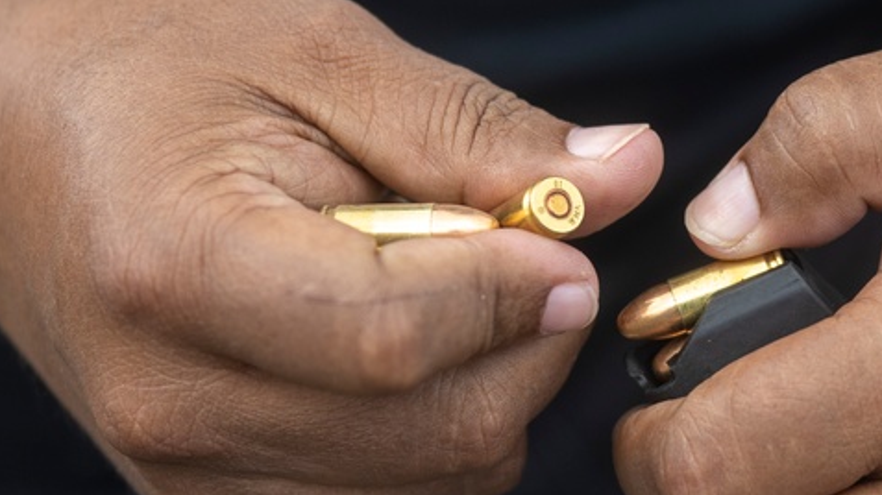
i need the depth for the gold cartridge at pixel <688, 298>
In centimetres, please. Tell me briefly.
The distance from the camera to the gold cartridge at pixel <688, 298> is 32.1 cm.
